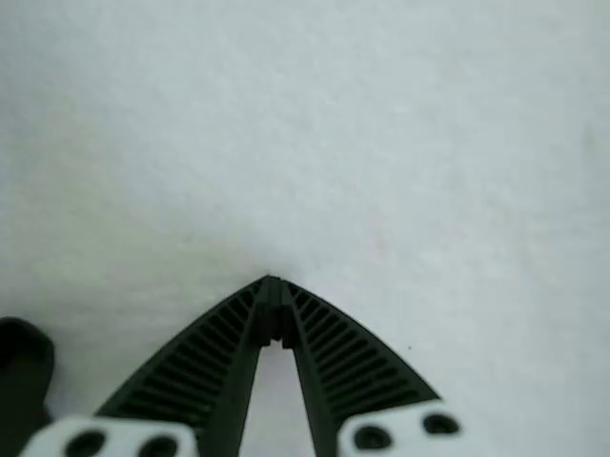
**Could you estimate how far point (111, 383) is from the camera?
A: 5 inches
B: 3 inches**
A

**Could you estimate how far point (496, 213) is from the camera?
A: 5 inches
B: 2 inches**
A

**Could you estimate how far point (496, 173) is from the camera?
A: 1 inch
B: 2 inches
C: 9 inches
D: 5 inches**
D

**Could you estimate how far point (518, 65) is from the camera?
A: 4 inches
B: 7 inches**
A

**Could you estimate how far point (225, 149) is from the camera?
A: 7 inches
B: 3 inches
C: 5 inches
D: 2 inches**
C

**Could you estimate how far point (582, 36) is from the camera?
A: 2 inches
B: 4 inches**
B

